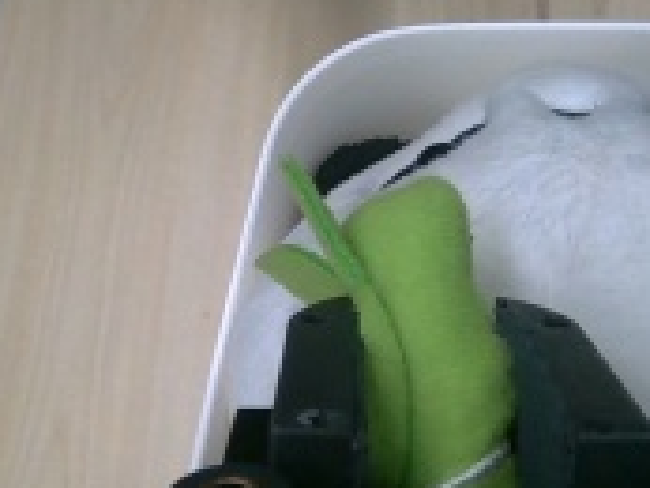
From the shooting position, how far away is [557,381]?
0.272 feet

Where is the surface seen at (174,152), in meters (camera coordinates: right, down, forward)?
(-0.066, -0.040, 0.366)

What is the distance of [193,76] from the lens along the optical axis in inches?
14.96

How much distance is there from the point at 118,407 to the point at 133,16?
189mm

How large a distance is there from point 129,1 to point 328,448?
1.203ft

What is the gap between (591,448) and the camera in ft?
0.238

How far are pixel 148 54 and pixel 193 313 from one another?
13.2cm

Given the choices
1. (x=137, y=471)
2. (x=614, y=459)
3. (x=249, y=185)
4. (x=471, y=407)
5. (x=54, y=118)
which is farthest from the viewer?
(x=54, y=118)

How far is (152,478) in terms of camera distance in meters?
0.310

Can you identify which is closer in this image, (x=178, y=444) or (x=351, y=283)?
(x=351, y=283)

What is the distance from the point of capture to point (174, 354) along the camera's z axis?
32.9cm

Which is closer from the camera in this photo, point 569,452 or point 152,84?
point 569,452

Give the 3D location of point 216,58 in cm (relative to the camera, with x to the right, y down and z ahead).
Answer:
(-5.0, -8.4, 38.2)

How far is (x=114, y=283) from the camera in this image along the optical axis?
13.59 inches

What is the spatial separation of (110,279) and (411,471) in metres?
0.273

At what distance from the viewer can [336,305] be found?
106 mm

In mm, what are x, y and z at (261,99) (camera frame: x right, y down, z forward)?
(-28, -64, 370)

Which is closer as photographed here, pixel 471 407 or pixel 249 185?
pixel 471 407

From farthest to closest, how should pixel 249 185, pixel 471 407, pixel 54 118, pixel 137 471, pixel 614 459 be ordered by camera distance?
pixel 54 118
pixel 249 185
pixel 137 471
pixel 471 407
pixel 614 459

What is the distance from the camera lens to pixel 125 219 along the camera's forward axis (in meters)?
0.356

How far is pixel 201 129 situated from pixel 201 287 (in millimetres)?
75

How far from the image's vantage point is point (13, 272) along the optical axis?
0.355 metres

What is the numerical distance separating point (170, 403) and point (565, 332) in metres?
0.248
